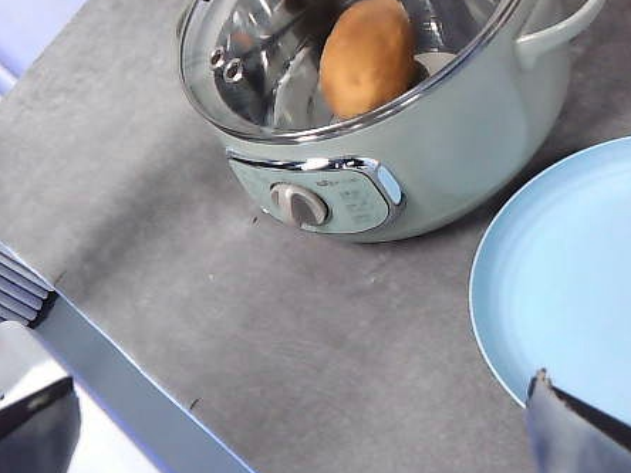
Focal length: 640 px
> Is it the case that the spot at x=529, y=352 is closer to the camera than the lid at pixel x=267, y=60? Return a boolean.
true
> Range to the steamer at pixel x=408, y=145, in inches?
Depth: 14.4in.
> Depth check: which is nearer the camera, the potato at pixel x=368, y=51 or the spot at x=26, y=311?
The potato at pixel x=368, y=51.
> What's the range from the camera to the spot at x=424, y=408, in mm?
That's 395mm.
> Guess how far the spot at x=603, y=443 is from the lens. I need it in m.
Around 0.104m.
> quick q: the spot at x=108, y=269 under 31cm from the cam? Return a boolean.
false
